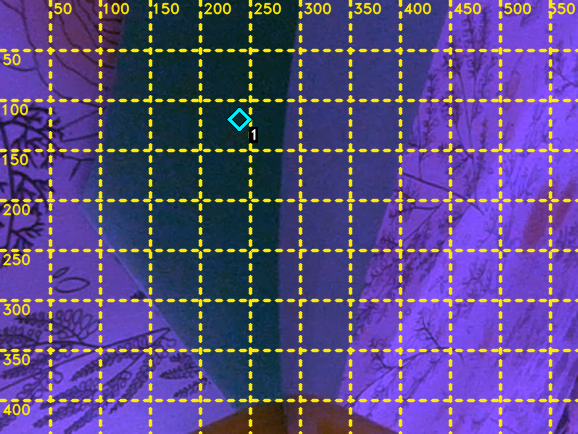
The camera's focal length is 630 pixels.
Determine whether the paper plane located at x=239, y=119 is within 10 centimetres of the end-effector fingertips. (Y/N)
Y
